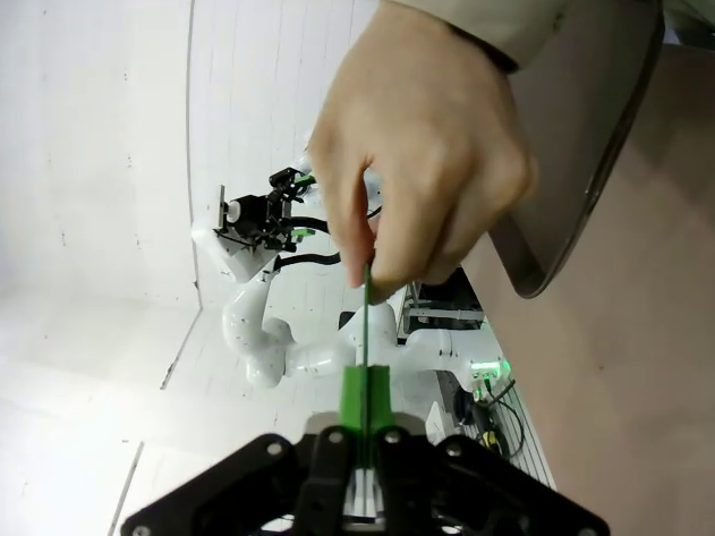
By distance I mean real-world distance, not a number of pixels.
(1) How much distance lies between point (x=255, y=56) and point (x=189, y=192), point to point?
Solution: About 1.28 m.
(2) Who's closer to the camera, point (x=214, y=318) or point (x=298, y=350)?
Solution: Point (x=298, y=350).
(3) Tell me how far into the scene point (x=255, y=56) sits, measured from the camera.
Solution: About 2.65 m.
